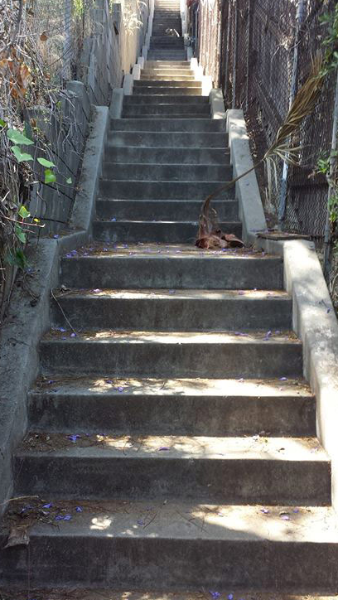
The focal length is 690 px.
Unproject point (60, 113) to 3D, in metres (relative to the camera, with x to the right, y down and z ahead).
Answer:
(-0.78, -1.35, 5.02)

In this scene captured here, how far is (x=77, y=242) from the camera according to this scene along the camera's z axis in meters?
4.82

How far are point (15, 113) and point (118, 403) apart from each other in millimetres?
1667

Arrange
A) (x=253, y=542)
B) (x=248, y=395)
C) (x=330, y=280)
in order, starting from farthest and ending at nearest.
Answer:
1. (x=330, y=280)
2. (x=248, y=395)
3. (x=253, y=542)

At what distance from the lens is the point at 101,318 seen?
3.99 meters

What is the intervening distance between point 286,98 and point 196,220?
123 cm

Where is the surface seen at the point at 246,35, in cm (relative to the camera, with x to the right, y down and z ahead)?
(85, -289, 767)

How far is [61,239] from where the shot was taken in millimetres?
4354

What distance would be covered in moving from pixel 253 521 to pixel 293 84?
137 inches

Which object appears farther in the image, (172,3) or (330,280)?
(172,3)

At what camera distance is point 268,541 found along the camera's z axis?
9.11 feet

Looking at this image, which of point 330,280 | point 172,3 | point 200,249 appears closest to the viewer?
point 330,280

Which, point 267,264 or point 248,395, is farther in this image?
point 267,264

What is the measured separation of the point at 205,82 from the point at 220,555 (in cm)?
788

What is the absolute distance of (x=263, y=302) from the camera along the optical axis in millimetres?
3999

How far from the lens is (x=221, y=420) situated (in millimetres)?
3374

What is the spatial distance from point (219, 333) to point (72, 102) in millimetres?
2640

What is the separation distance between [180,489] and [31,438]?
742mm

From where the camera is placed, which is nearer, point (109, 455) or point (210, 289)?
point (109, 455)

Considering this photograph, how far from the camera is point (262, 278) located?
434cm

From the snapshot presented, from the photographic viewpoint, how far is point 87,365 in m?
3.70

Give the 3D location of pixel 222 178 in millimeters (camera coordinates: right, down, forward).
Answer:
(468, -1063, 6120)

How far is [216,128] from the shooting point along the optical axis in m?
7.16
